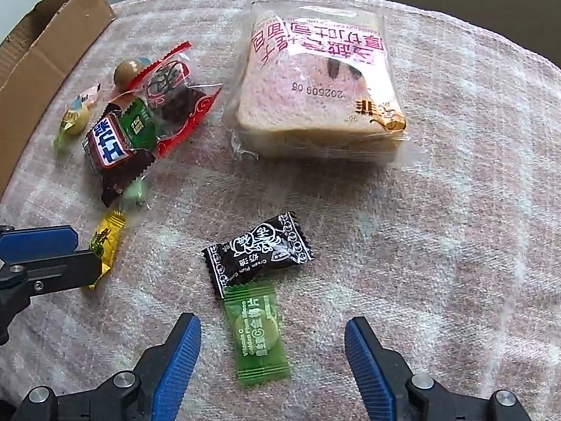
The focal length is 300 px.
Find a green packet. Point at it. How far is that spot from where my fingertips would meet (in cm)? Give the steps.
Where the fingertips would meet: at (272, 327), depth ≈ 12.9 cm
Green packet: at (249, 305), depth ≈ 13.9 cm
Ahead = object depth - fingertip depth = 13.9 - 12.9 = 1.0 cm
Right of the fingertips ≈ -1.0 cm
Down from the fingertips ≈ -0.8 cm
Distance = sqrt(ahead^2 + right^2 + down^2) = sqrt(1.0^2 + (-1.0)^2 + (-0.8)^2) = 1.6 cm
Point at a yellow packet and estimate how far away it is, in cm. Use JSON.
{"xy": [104, 242], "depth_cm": 15.6}
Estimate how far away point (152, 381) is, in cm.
7.5
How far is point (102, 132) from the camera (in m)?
0.169
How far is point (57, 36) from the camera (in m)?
0.186
